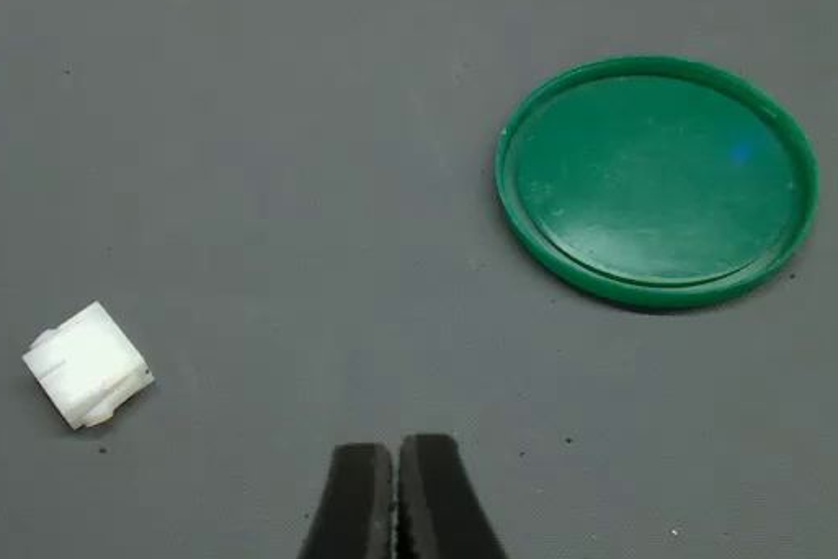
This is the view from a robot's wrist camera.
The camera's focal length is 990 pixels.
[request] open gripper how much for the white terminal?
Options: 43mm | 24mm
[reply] 24mm
